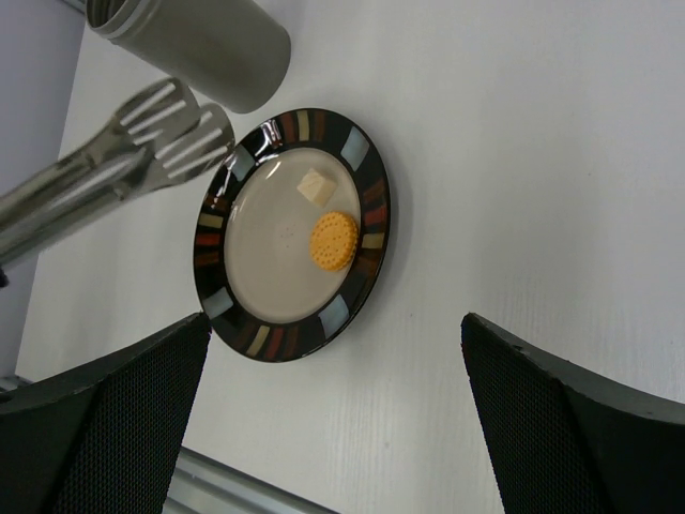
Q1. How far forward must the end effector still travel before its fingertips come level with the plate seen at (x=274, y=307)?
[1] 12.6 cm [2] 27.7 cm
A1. [1]

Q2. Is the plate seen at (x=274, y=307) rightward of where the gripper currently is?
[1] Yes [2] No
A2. [2]

